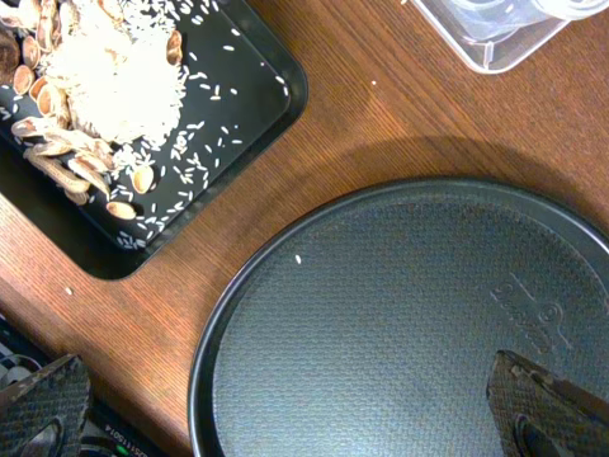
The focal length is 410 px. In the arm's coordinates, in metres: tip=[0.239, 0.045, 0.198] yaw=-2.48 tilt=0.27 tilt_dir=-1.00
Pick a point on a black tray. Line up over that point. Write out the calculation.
Black tray: pixel (256, 69)
Where the gripper would land: (284, 220)
Gap right in the picture ~ -0.020 m
Gap up in the picture ~ 0.105 m
Picture right, in the arm's axes = (cos(yaw), sin(yaw)) = (cos(-2.48), sin(-2.48)) = (-0.789, -0.614)
Picture up, in the arm's axes = (-sin(yaw), cos(yaw)) = (0.614, -0.789)
Move = gap right * picture right + gap up * picture up = -0.020 * (-0.789, -0.614) + 0.105 * (0.614, -0.789) = (0.080, -0.071) m
New position = tip + move = (0.239, 0.045) + (0.080, -0.071) = (0.319, -0.026) m
Distance to move = sqrt(0.080**2 + (-0.071)**2) = 0.107 m
Lined up to begin with (within 0.02 m)? 0.107 >= 0.02, so no
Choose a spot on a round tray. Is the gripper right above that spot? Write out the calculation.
Round tray: pixel (437, 272)
Where the gripper would land: (284, 220)
Gap right in the picture ~ 0.116 m
Gap up in the picture ~ -0.038 m
Picture right, in the arm's axes = (cos(yaw), sin(yaw)) = (cos(-2.48), sin(-2.48)) = (-0.789, -0.614)
Picture up, in the arm's axes = (-sin(yaw), cos(yaw)) = (0.614, -0.789)
Move = gap right * picture right + gap up * picture up = 0.116 * (-0.789, -0.614) + (-0.038) * (0.614, -0.789) = (-0.115, -0.041) m
New position = tip + move = (0.239, 0.045) + (-0.115, -0.041) = (0.124, 0.004) m
Distance to move = sqrt((-0.115)**2 + (-0.041)**2) = 0.122 m
Lined up (within 0.02 m)? 0.122 >= 0.02, so no
